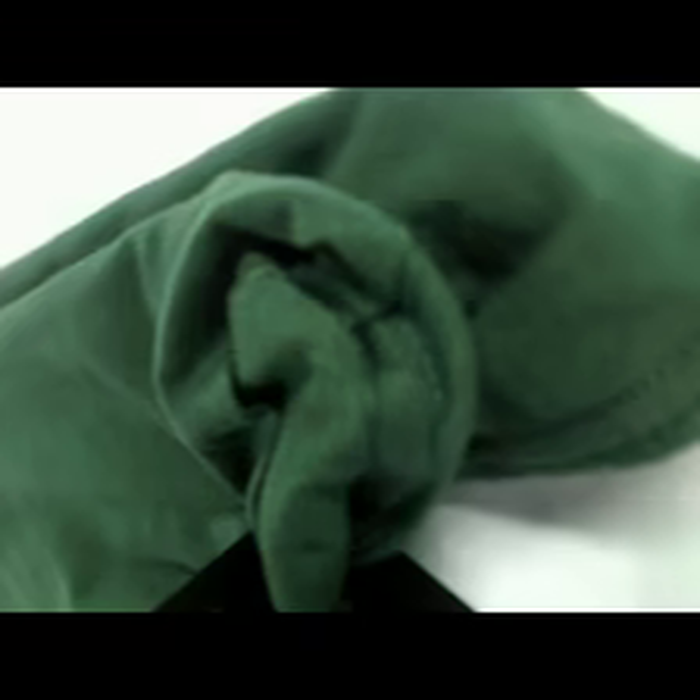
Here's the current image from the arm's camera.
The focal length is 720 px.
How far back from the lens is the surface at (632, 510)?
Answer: 12.4 cm.
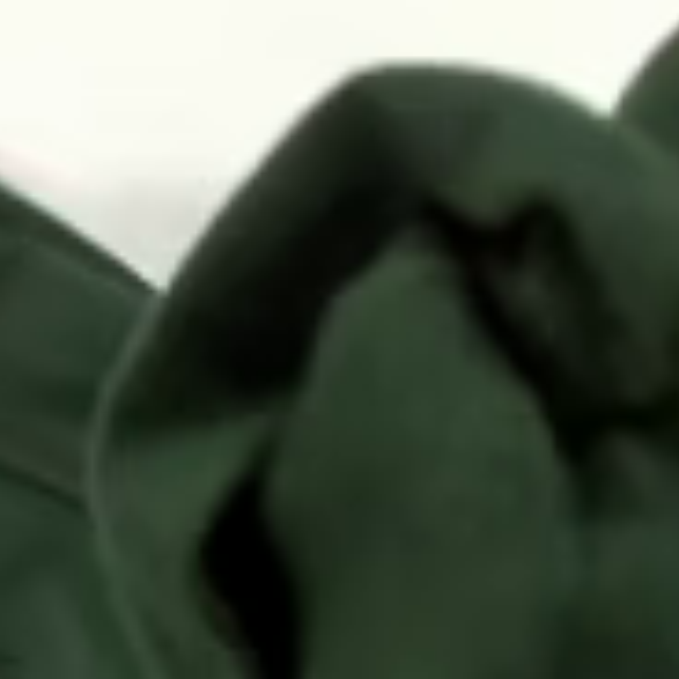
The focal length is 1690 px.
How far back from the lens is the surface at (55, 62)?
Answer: 52.8 cm.
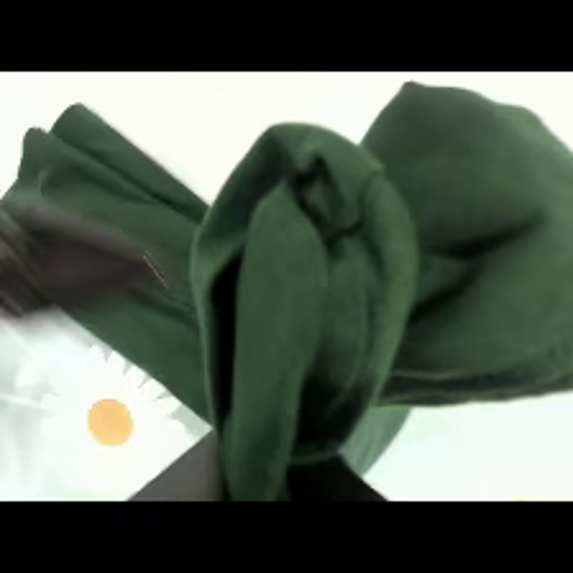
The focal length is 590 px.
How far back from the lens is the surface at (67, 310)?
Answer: 46.6 cm.
